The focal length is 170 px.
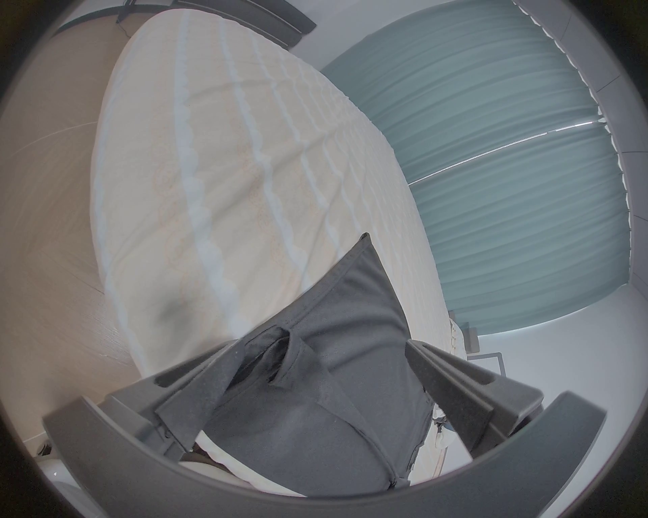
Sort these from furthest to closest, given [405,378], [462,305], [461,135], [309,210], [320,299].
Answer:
1. [462,305]
2. [461,135]
3. [405,378]
4. [309,210]
5. [320,299]

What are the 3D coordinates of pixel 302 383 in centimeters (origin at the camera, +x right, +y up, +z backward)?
(-1.7, -10.6, -12.8)

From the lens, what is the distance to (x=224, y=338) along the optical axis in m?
0.102

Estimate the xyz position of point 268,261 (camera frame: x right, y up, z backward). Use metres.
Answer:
(-0.046, -0.002, -0.143)

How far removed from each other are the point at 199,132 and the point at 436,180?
66.28 inches

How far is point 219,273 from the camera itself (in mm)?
110

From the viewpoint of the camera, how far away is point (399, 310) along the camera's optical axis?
1.070 ft

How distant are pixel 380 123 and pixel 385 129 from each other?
0.075 meters

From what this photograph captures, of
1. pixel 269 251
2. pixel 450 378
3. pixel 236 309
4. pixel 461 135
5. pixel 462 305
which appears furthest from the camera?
pixel 462 305

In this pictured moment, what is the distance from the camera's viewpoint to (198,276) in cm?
9.9

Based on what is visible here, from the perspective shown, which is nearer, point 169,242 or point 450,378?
point 450,378

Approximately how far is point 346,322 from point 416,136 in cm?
172.2

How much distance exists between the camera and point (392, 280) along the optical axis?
35.4 cm

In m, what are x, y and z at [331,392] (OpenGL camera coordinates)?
(0.009, -0.132, -0.147)

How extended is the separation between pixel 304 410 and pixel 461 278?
6.205ft

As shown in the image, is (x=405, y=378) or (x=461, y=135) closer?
(x=405, y=378)

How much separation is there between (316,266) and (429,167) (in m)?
1.624

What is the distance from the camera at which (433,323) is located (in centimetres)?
64.3

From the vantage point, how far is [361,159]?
0.412 metres

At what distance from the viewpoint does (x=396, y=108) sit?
120.6 cm

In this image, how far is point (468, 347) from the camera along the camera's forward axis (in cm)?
126.5

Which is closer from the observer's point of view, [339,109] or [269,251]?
[269,251]

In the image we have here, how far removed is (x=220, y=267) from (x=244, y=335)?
51 mm
